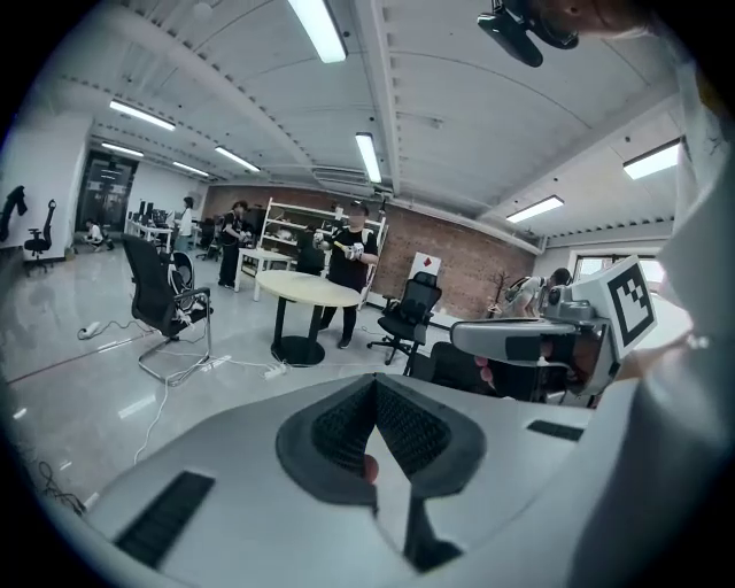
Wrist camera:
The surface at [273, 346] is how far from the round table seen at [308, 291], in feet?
~2.6 feet

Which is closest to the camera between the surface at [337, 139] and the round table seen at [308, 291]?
the round table seen at [308, 291]

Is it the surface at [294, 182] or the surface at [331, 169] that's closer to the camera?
the surface at [331, 169]

